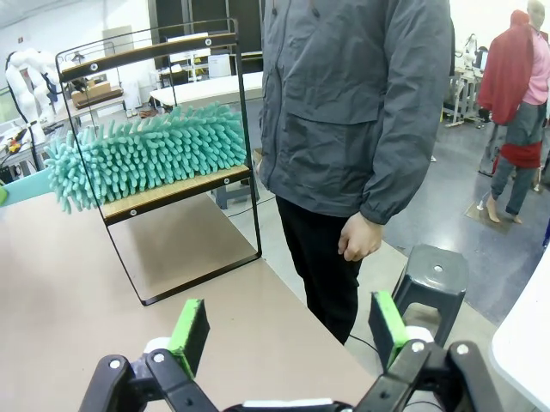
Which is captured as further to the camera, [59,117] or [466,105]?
[466,105]

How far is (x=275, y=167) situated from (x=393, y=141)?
302 millimetres

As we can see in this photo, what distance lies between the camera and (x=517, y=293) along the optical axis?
130.0 centimetres

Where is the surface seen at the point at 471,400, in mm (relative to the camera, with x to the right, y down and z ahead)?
(57, 54, 65)

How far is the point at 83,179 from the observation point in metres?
0.341

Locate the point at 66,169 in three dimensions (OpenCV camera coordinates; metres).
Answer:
(-0.267, -0.058, 0.331)

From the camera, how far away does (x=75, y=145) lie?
33.8 cm

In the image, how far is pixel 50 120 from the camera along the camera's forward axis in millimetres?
2115

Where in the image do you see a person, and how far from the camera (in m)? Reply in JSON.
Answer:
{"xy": [352, 103], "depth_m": 0.511}

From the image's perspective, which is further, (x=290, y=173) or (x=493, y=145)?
(x=493, y=145)

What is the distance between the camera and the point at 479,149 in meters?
3.022

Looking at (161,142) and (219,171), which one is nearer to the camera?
(161,142)

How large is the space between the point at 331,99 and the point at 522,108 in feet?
5.888

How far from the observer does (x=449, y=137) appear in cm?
336.0

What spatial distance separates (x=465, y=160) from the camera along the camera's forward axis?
2778mm

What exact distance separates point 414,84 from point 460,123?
4447mm

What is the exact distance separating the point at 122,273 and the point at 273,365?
1.018 feet

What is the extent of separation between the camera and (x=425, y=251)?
1.140 m
